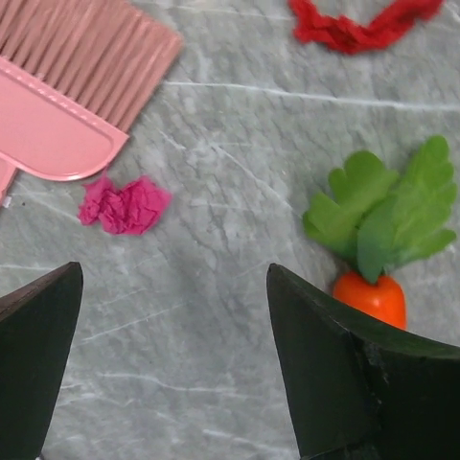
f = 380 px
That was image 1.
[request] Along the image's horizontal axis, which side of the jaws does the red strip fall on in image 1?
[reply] right
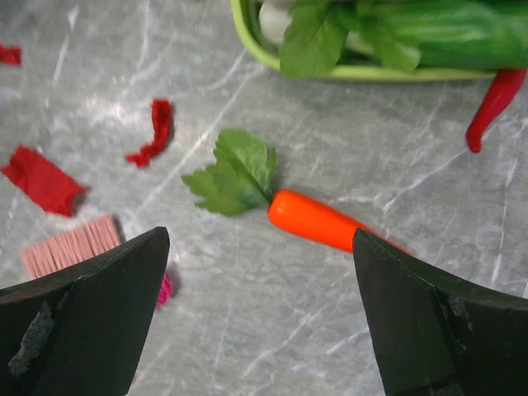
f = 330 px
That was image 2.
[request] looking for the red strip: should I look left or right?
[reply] left
